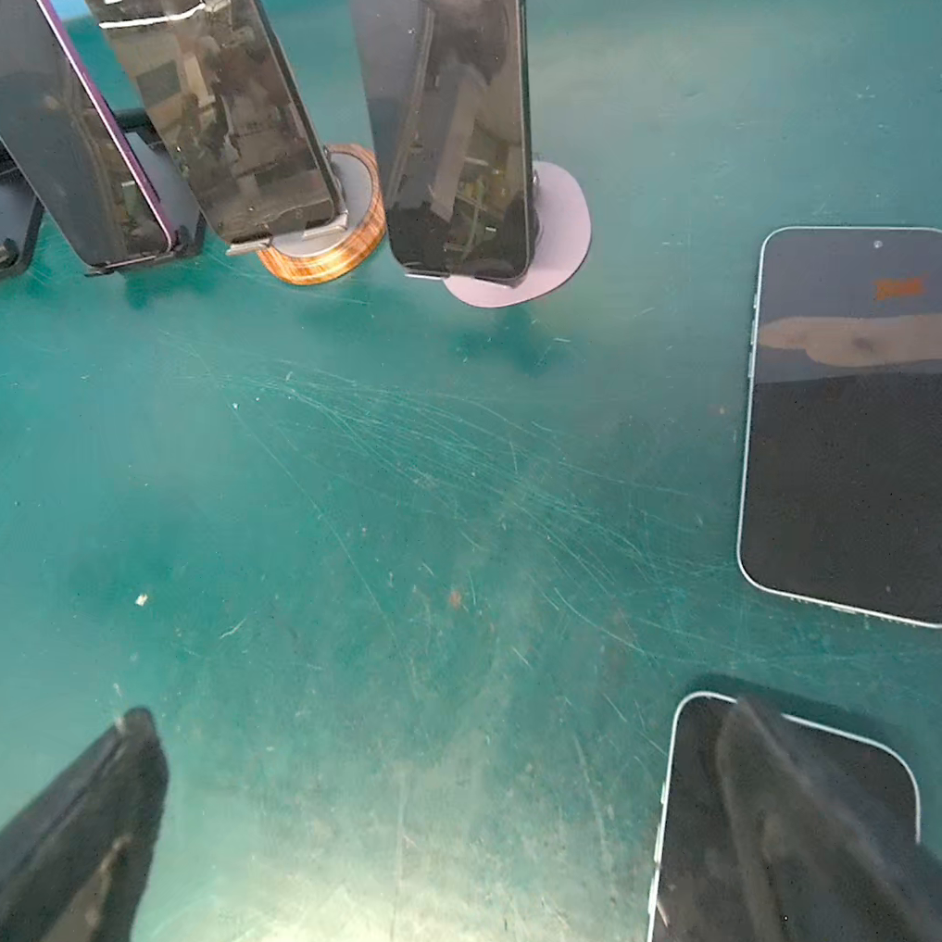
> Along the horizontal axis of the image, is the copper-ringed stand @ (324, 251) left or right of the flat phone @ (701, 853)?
left
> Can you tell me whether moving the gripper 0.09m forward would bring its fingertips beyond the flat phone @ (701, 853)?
yes
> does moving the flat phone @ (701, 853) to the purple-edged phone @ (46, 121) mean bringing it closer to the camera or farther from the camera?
farther
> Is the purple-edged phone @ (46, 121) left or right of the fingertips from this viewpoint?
left
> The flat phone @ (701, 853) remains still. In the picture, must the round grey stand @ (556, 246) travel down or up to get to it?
down
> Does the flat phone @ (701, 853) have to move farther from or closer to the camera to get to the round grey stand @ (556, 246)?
farther
